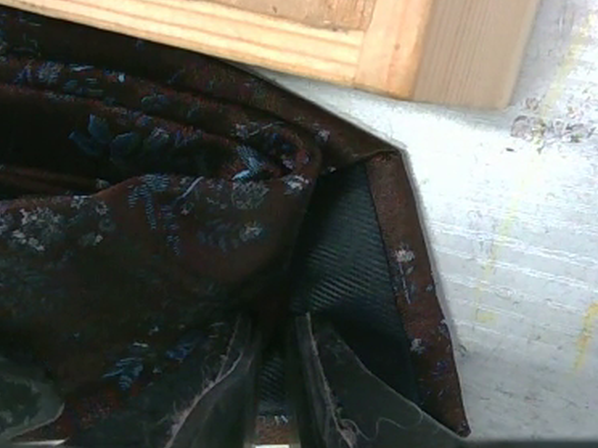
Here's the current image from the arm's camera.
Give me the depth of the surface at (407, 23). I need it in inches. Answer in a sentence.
The surface at (407, 23) sits 3.1 in from the camera.

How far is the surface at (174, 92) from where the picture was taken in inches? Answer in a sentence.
The camera sees the surface at (174, 92) at a depth of 5.3 in.

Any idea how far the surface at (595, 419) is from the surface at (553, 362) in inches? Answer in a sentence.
Measured point to point, the surface at (595, 419) and the surface at (553, 362) are 0.5 in apart.

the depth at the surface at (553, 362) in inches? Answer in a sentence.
From the viewpoint of this photo, the surface at (553, 362) is 5.1 in away.

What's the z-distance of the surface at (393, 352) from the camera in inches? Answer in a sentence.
The depth of the surface at (393, 352) is 5.4 in.

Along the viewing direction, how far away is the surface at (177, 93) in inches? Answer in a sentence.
The camera is separated from the surface at (177, 93) by 5.3 in.

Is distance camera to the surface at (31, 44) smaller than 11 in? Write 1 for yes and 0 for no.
1

